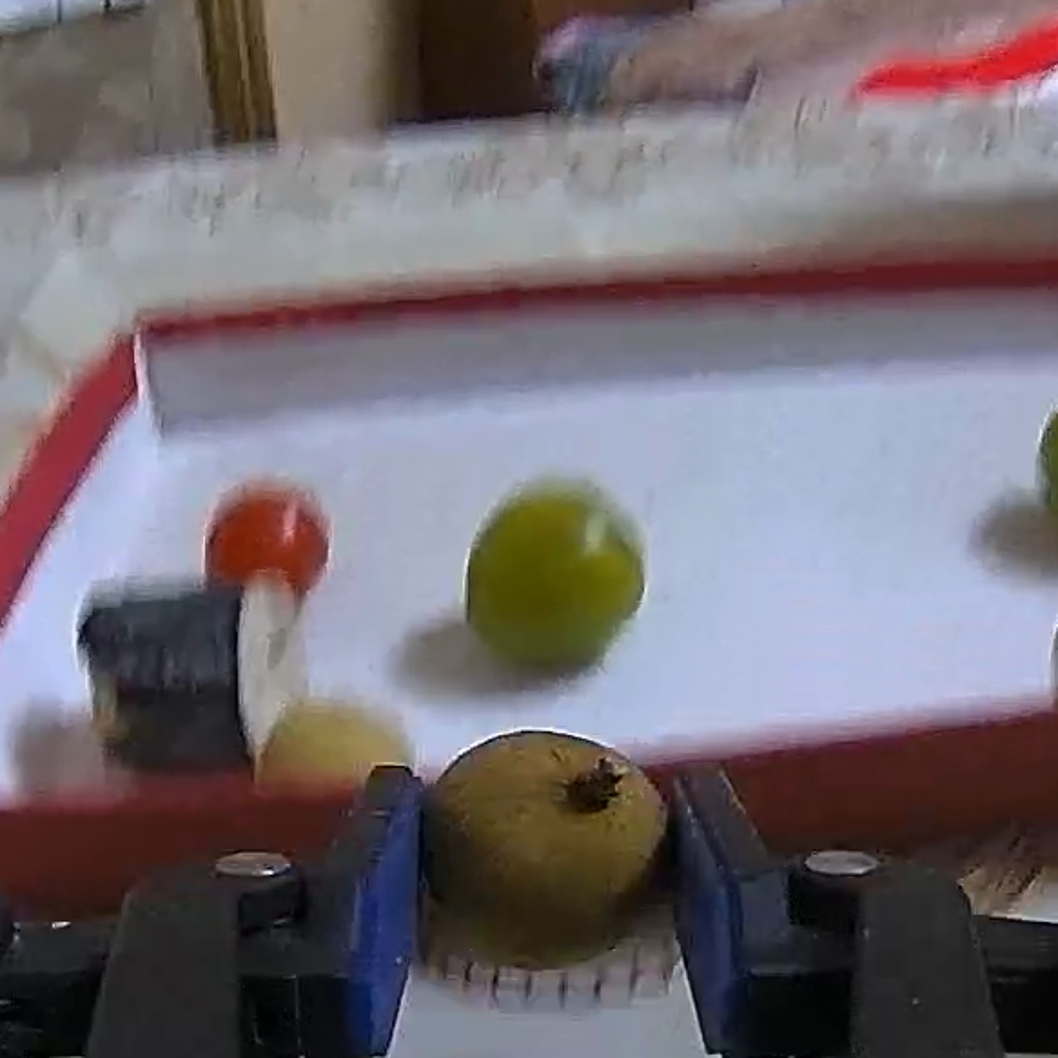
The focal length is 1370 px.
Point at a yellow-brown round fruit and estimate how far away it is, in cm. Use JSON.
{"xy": [550, 842], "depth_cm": 13.6}
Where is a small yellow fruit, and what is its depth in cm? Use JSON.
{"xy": [333, 739], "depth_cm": 21.4}
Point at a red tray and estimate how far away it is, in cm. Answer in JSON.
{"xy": [922, 743], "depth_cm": 19.8}
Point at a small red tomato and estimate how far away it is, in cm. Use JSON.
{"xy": [269, 534], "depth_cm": 27.9}
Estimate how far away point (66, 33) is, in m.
0.946
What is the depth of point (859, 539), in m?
0.300
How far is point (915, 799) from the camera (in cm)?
20.6
